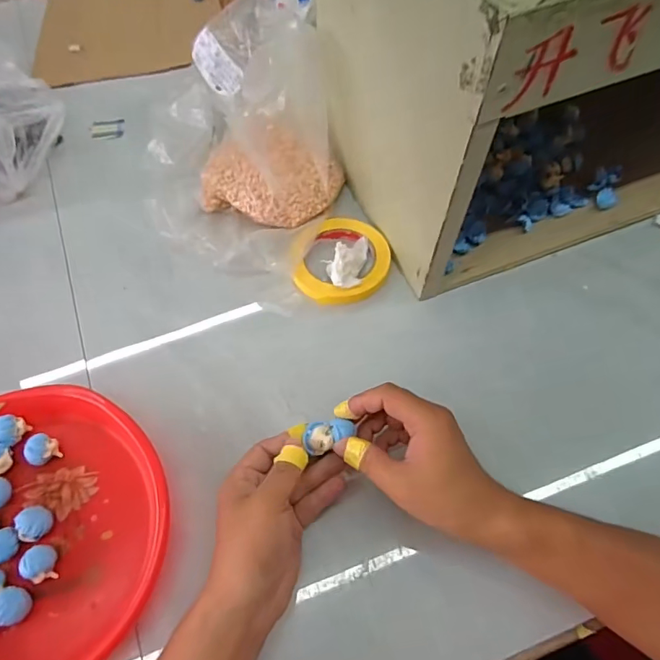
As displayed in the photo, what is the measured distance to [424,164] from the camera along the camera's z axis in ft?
1.40

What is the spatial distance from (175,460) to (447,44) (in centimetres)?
39.2

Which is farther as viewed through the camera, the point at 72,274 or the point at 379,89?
the point at 72,274

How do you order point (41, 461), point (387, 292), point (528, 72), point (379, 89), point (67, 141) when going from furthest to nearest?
point (67, 141) > point (387, 292) > point (379, 89) > point (41, 461) > point (528, 72)

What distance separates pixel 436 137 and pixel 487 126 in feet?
0.15

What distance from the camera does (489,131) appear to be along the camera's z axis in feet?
1.19

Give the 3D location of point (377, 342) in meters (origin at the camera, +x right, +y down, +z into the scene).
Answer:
(0.048, 0.014, 0.502)

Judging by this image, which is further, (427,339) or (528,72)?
(427,339)

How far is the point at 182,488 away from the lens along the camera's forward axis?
0.42 metres

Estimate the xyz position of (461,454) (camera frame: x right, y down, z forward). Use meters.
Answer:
(0.097, 0.094, 0.366)

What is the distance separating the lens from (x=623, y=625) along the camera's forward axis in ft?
1.18

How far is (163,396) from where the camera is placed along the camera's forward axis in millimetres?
459

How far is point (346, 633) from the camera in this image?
14.25 inches

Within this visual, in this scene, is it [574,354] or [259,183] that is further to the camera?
[259,183]

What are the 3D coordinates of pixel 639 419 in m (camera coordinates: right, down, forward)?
(0.292, 0.086, 0.479)

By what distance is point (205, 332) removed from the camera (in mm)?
499

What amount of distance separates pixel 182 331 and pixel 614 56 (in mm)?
421

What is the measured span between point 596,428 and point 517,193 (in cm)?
26.8

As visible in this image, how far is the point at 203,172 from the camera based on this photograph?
1.923 feet

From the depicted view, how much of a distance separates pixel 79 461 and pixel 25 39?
0.75 metres

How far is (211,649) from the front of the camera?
0.30 meters

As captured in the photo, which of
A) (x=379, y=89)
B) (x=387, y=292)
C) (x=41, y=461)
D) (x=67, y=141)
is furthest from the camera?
(x=67, y=141)

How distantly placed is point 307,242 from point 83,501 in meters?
0.34
